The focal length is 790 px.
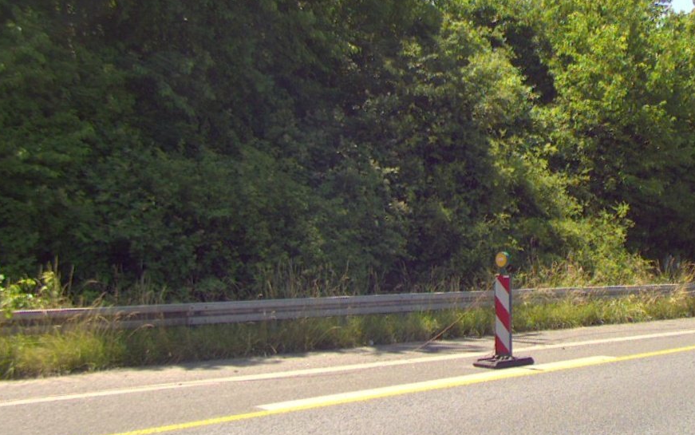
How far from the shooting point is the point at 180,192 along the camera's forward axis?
48.8 ft

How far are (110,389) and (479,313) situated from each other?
7.66 meters

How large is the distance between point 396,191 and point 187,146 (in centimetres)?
471

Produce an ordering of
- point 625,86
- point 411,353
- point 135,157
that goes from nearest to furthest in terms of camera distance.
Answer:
point 411,353 < point 135,157 < point 625,86

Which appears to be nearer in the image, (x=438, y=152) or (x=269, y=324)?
(x=269, y=324)

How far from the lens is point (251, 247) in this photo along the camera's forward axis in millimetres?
14663

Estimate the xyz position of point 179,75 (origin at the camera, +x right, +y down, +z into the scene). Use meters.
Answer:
(-3.48, -2.85, 17.09)

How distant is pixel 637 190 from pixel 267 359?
17.1 meters

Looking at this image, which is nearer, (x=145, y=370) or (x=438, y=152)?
(x=145, y=370)

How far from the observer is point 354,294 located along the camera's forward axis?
46.9ft

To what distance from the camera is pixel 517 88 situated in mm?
23528

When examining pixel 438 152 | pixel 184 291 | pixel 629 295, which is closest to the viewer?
pixel 184 291

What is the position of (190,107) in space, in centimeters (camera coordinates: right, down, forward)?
(-325, -220, 1696)

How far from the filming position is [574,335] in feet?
46.2

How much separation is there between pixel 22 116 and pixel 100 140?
1.86 m

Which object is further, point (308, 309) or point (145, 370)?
point (308, 309)

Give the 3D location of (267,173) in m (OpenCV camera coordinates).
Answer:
(-1.56, -0.83, 16.08)

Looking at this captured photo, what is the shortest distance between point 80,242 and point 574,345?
8.31 metres

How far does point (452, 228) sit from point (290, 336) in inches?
272

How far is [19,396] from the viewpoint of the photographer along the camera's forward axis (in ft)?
27.8

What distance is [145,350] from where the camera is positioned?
10963 mm

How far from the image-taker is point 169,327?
11426 millimetres

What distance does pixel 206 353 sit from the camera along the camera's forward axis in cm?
1128
